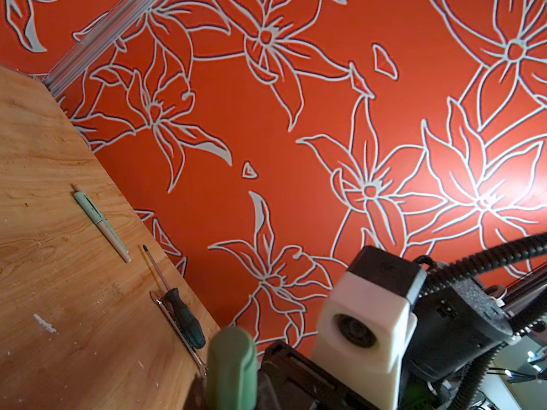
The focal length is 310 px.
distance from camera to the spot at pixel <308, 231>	76.6 cm
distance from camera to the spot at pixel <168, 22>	69.7 cm
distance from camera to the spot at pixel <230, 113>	72.6 cm
